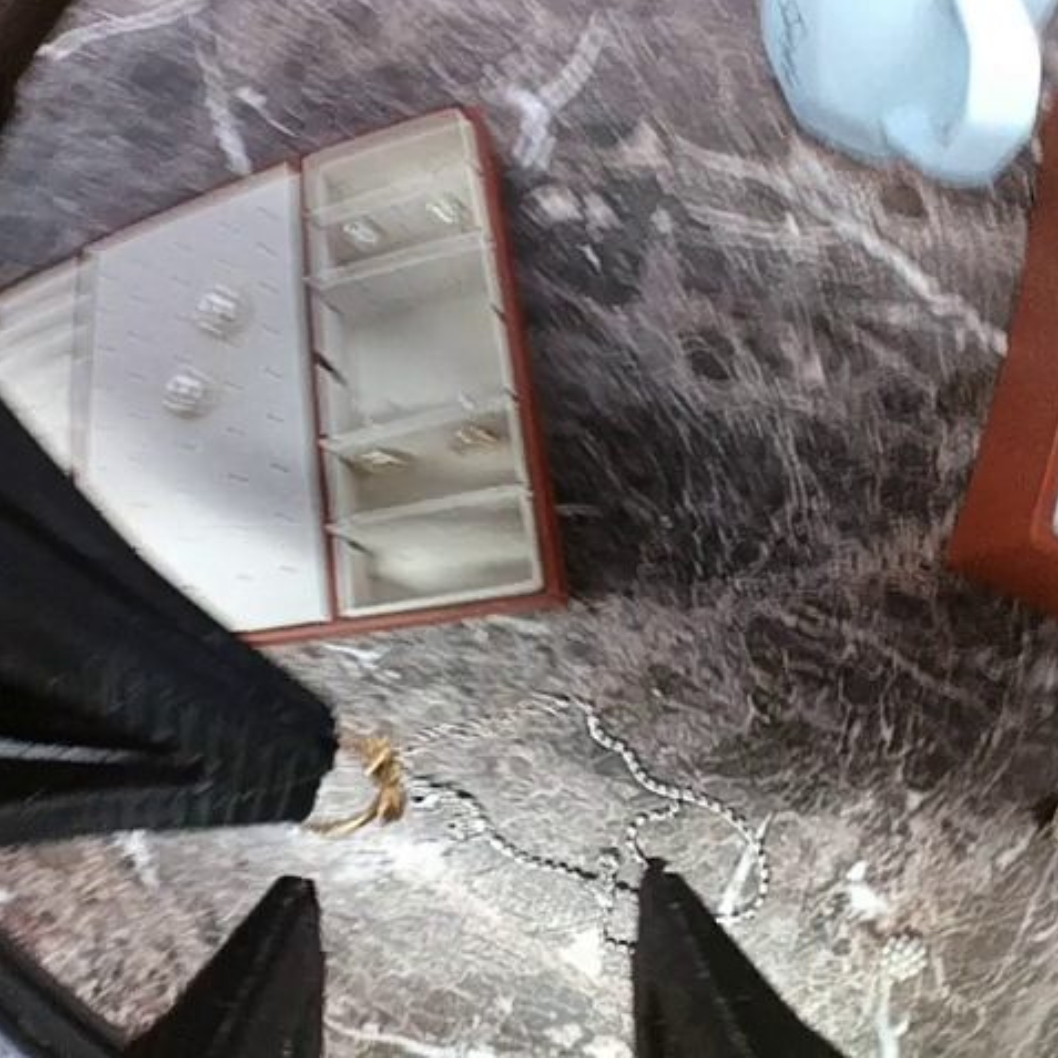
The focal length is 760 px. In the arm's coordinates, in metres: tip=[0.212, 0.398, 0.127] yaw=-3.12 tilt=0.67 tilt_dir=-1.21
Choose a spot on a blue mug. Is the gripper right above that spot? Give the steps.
Blue mug: at (923, 80)
Where the gripper would land: (582, 789)
Gap right in the image: about 0.103 m
Gap up in the image: about 0.169 m
Image right, in the arm's axes = (cos(yaw), sin(yaw)) = (cos(-3.12), sin(-3.12)) = (-1.000, -0.022)
Image up, in the arm's axes = (-sin(yaw), cos(yaw)) = (0.022, -1.000)
Move = gap right * image right + gap up * image up = 0.103 * (-1.000, -0.022) + 0.169 * (0.022, -1.000) = (-0.099, -0.171) m
Target = tip + move = (0.212, 0.398) + (-0.099, -0.171) = (0.113, 0.227) m
Length of the move = sqrt((-0.099)^2 + (-0.171)^2) = 0.198 m
Lined up (within 0.02 m)? 0.198 >= 0.02, so no
